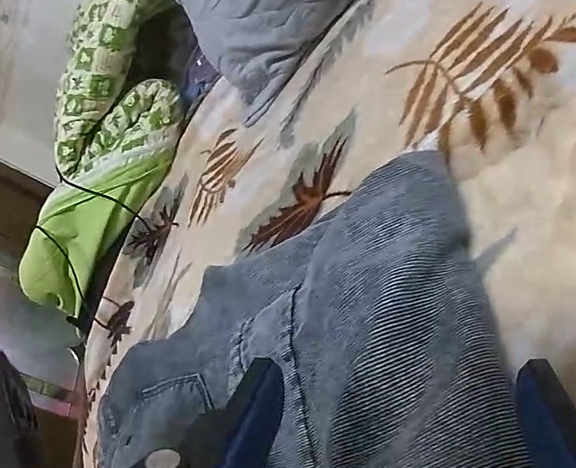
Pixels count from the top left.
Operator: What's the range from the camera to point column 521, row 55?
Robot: It's 221 millimetres away.
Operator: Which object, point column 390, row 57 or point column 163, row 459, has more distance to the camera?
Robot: Point column 390, row 57 is the more distant one.
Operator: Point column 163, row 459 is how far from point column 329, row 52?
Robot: I get 433 millimetres.
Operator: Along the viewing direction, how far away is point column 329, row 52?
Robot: About 450 millimetres from the camera.
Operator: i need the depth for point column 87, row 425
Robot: 640 millimetres.
